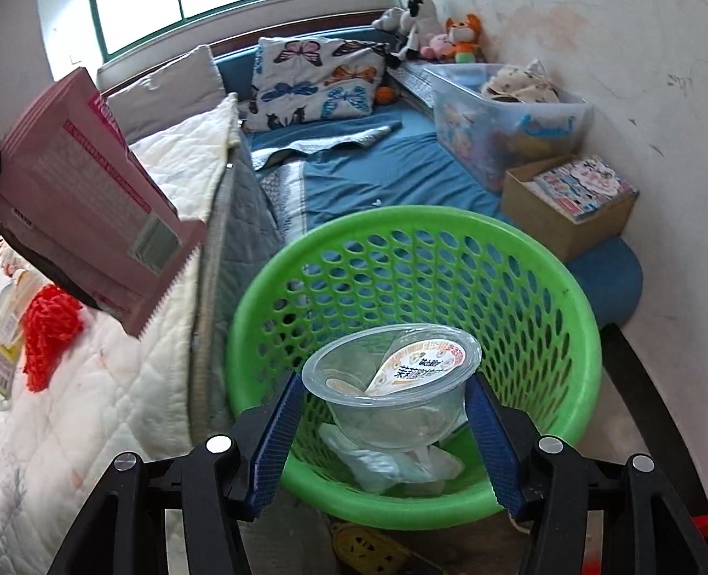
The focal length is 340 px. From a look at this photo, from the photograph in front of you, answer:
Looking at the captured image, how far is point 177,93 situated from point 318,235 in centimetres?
145.2

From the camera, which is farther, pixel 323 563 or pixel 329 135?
pixel 329 135

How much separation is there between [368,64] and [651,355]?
4.928 ft

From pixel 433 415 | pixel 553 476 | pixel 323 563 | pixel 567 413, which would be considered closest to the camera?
pixel 553 476

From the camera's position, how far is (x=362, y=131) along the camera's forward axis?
1111 mm

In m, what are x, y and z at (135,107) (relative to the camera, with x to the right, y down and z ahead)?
(-1.058, -0.846, 1.185)

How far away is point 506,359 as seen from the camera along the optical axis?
0.328m

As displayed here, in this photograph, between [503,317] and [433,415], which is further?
[503,317]

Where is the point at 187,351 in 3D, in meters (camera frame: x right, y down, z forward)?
(-0.107, 0.040, 0.195)

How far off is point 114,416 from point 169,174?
334 millimetres

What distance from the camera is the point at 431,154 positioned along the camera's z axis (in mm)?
925

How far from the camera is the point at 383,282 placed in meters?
0.357

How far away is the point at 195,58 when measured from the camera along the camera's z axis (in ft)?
3.779

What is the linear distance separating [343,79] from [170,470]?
1.514 m

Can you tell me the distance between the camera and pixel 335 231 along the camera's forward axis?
309 mm

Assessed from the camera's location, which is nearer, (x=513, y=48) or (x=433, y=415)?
(x=433, y=415)

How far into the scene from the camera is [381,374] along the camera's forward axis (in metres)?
0.126

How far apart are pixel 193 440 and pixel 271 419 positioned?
0.105m

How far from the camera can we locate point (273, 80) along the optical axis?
4.144ft

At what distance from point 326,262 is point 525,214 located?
1.675ft

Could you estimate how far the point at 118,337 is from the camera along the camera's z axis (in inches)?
8.24

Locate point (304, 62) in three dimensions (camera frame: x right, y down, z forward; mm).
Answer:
(-239, -981, 1228)

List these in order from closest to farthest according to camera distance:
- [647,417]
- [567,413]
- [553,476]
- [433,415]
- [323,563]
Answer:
[553,476]
[433,415]
[567,413]
[323,563]
[647,417]
